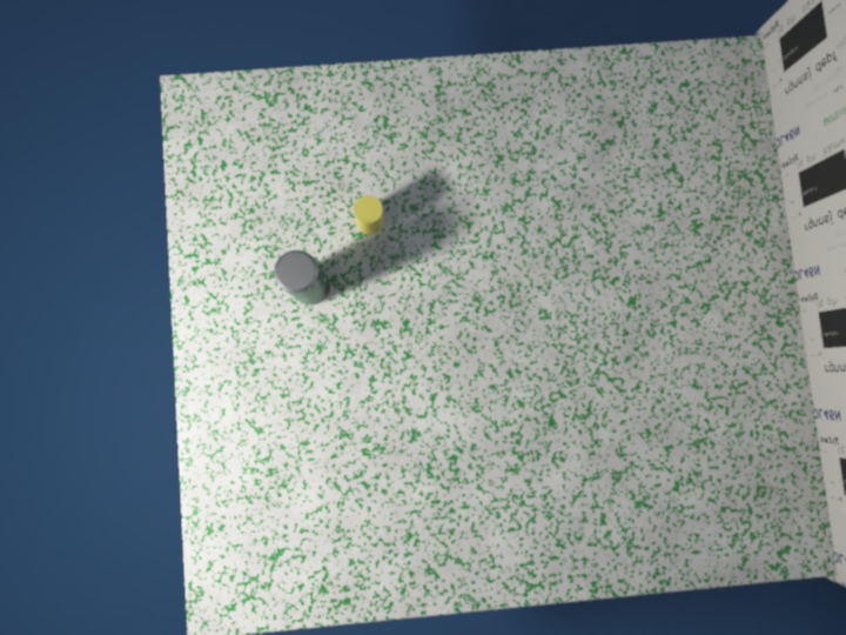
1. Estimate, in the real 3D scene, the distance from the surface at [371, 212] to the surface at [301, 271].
Around 14 centimetres.
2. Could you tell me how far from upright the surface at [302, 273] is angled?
Around 90°.
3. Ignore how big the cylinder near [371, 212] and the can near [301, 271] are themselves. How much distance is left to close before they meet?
Around 8 centimetres.
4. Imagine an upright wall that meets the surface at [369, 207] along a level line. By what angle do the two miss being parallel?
Around 90°.
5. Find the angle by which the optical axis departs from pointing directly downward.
Around 6°.
